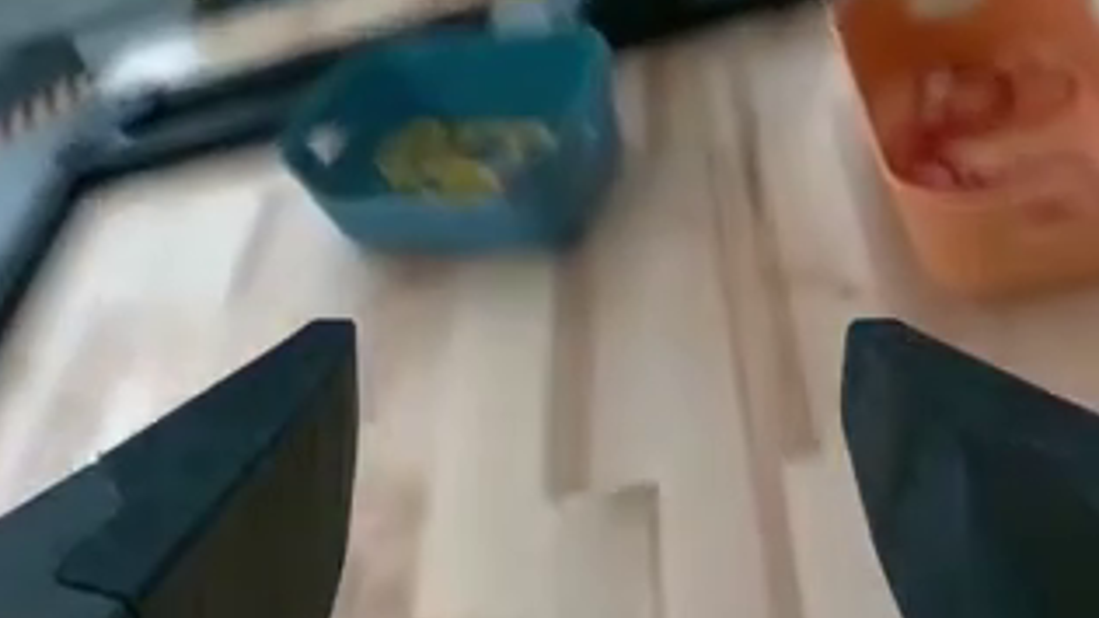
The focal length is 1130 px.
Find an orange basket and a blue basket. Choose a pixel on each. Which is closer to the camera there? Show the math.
Orange basket: at (1030, 141), depth: about 46.1 cm
Blue basket: at (518, 85), depth: about 57.7 cm
Comparison: 46.1 < 57.7
Answer: orange basket
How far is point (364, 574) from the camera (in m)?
0.411
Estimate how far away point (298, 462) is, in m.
0.084
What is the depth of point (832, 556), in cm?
35.4
